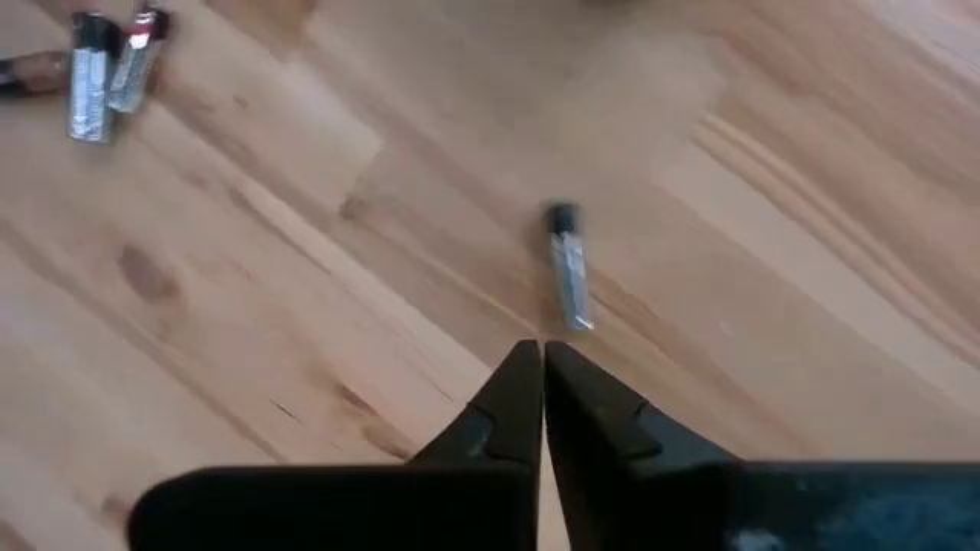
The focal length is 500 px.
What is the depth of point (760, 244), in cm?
16.4
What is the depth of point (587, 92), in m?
0.169
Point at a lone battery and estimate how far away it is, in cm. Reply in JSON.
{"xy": [567, 267], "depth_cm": 17.2}
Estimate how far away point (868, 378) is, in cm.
16.2
